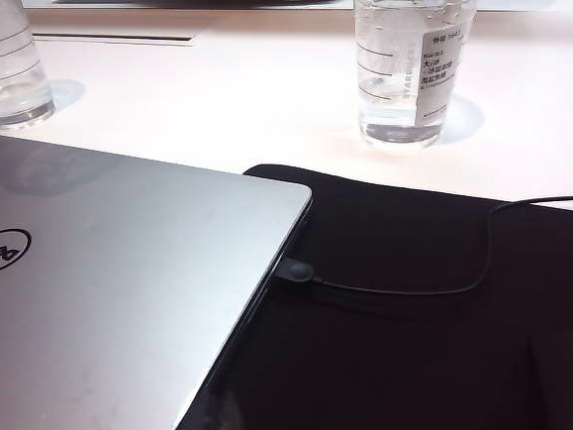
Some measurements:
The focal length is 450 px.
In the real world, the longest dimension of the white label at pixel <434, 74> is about 7.1 centimeters.
